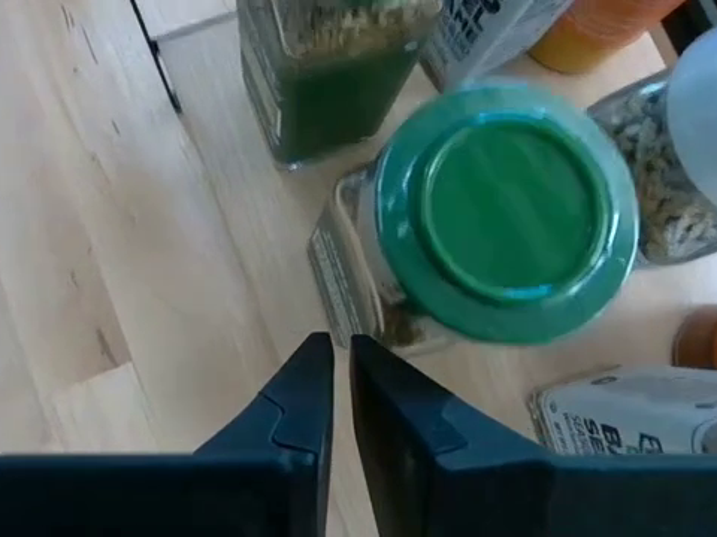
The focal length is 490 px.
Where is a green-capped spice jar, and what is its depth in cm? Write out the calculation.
Position in the image: (472, 245)
Edge pixels: (463, 90), (481, 340)
Span in pixels = √((481 − 463)² + (340 − 90)²) = 251 px
True span ≈ 4.0 cm
Distance = focal length × true span ÷ span in pixels = 490 × 4.0 ÷ 251 = 7.8 cm
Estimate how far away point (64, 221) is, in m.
0.222
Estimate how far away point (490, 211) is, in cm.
7.5
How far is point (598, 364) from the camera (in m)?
0.183
